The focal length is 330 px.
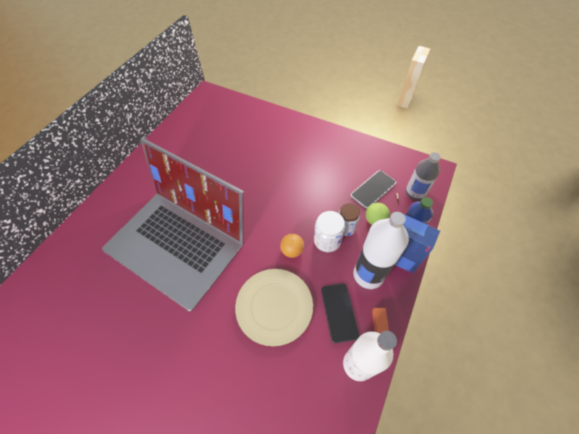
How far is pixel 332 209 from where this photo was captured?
105.8cm

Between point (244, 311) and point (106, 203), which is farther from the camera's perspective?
point (106, 203)

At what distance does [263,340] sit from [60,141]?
2.628 feet

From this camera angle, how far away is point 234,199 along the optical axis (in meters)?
0.857

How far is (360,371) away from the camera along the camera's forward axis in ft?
2.266

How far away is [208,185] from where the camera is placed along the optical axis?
881 mm

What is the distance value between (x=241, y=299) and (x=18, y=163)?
26.96 inches

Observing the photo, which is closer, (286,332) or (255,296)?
(286,332)

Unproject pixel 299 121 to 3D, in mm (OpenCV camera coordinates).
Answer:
(41, -372, 1272)

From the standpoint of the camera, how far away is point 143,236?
100.3cm

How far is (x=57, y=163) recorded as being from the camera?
3.137 feet

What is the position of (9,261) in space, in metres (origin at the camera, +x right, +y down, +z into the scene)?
(-0.800, 0.127, 0.935)

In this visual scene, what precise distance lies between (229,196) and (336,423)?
1.975 feet

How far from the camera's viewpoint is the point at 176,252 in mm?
972

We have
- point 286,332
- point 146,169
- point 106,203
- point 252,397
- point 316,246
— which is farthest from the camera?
point 146,169

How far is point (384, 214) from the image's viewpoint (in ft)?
3.198

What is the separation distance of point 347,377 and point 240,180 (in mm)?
686
